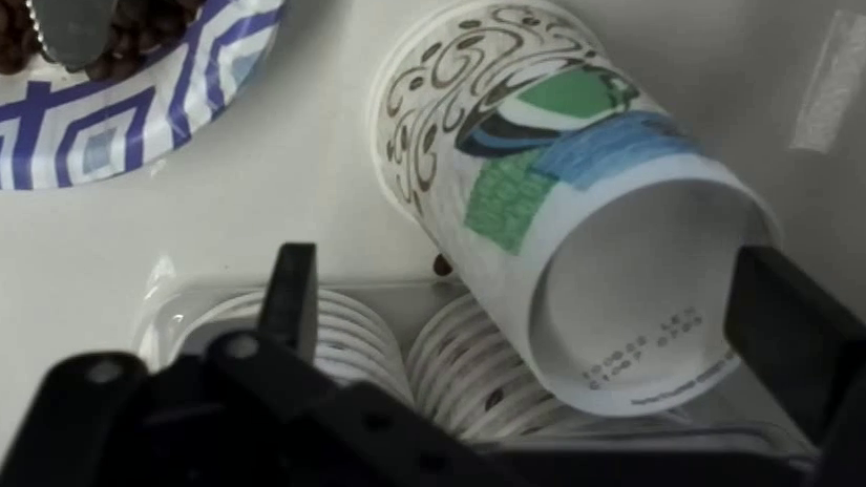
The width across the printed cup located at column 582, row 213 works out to 2.4 in.
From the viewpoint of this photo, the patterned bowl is 8.7 in away.
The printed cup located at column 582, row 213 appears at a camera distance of 6.1 in.
